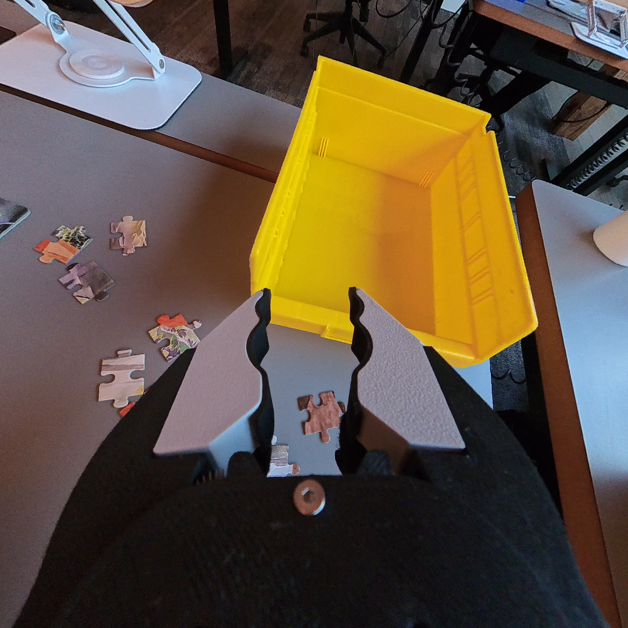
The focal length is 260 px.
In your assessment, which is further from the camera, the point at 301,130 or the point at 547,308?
the point at 547,308

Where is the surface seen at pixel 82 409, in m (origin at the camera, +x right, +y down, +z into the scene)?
(-0.178, 0.073, 0.202)

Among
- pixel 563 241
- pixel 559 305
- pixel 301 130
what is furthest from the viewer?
pixel 563 241

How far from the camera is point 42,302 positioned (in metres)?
0.228

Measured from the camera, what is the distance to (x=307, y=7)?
2.209 metres

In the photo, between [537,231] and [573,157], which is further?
[573,157]

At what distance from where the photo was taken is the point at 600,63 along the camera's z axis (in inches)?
43.00

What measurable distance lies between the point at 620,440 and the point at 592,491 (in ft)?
0.228

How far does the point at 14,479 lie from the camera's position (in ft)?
0.587

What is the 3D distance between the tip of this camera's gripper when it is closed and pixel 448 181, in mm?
309

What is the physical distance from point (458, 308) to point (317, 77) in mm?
292

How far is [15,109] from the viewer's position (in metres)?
0.306

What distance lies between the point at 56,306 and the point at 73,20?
2.427m

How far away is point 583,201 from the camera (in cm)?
43.2

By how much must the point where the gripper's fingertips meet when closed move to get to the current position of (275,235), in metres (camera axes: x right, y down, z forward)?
(-0.029, -0.049, 0.058)

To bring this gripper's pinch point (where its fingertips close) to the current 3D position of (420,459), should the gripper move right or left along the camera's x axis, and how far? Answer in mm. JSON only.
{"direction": "right", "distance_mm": 26}

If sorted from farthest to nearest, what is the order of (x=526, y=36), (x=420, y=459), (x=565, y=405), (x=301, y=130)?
(x=526, y=36), (x=565, y=405), (x=301, y=130), (x=420, y=459)

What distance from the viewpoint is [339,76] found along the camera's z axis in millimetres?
300

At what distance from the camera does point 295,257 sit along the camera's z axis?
29.7 centimetres

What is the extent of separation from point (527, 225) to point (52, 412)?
1.962ft

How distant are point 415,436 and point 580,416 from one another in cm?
32.1

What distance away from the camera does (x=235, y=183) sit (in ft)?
1.067

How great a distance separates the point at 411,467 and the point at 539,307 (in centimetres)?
38.6

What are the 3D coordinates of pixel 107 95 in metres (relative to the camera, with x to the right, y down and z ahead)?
(-0.265, -0.280, 0.338)

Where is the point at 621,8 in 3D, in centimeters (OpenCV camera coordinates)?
(117.0, -116.1, 100.3)

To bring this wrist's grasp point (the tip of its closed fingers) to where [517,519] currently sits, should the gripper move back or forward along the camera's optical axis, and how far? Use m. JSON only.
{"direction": "back", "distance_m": 0.103}

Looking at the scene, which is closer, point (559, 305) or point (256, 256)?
point (256, 256)
